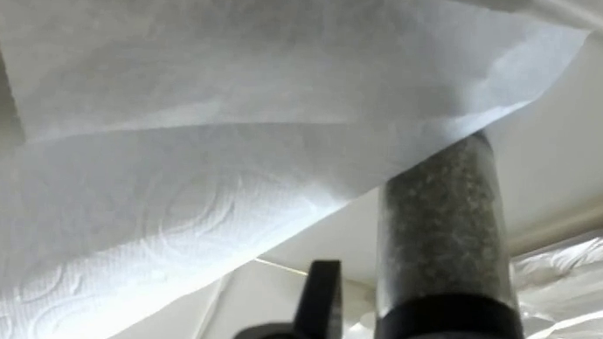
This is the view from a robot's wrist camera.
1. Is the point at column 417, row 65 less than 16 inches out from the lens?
Yes.
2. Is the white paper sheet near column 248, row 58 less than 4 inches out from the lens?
No.
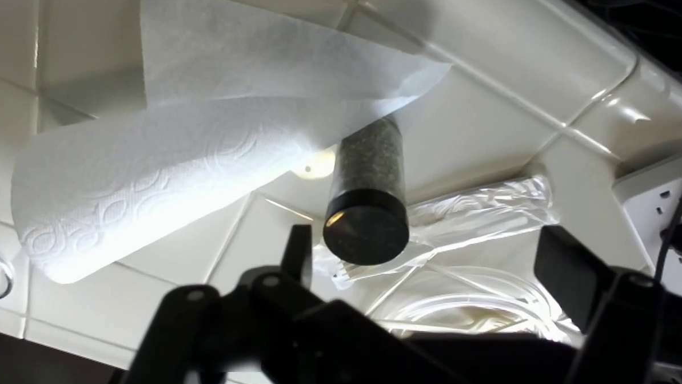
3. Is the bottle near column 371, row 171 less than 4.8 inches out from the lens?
No.
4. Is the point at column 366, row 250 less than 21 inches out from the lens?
Yes.
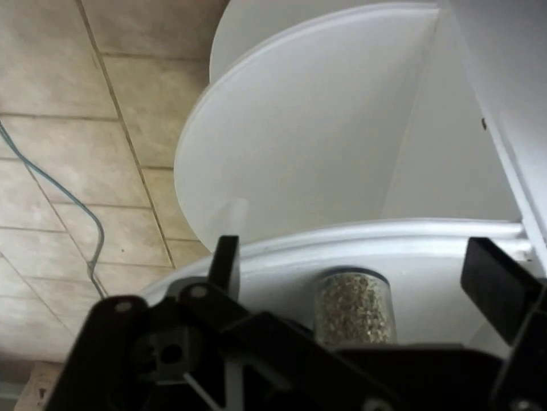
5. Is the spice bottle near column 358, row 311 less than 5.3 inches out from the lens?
No.
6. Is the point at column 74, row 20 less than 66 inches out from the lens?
Yes.
